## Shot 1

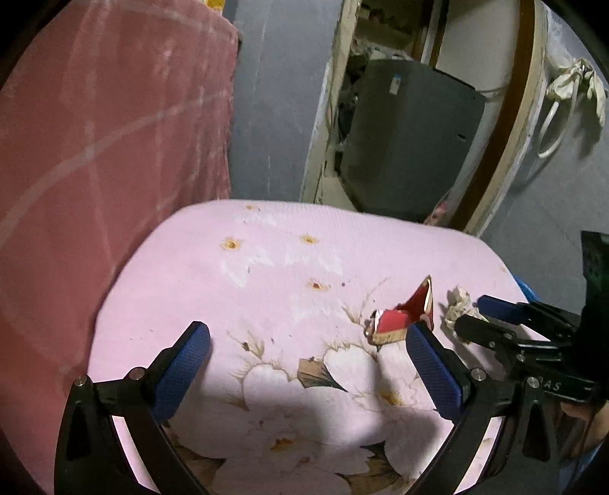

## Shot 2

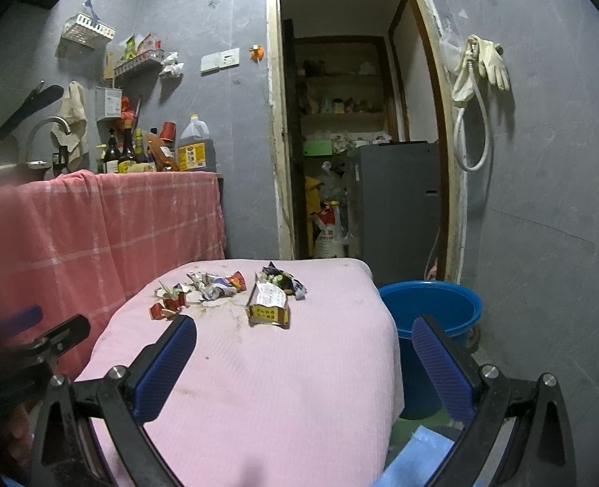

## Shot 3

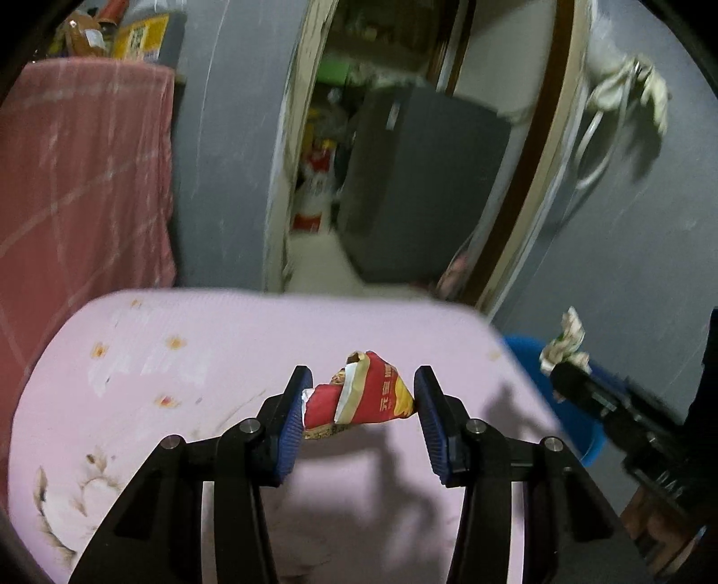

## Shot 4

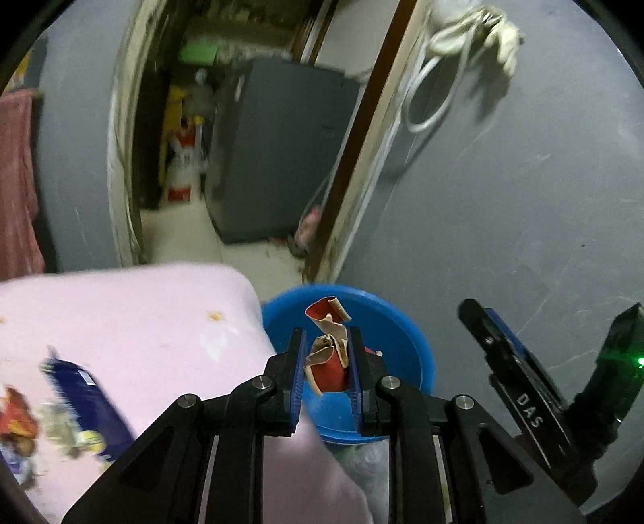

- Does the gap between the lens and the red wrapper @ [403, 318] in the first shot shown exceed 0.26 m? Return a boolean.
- False
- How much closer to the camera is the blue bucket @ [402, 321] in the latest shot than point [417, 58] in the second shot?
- 0.839 m.
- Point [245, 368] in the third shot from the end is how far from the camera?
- 0.235 m.
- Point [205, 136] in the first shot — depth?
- 0.300 m.
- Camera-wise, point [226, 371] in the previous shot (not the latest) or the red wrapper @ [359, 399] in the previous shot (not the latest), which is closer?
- The red wrapper @ [359, 399] in the previous shot (not the latest).
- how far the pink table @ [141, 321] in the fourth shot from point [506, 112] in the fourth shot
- 0.831 m.
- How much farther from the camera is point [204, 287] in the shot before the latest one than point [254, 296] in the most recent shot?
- 0.348 m.
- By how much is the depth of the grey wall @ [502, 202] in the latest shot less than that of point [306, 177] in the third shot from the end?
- 1.360 m.
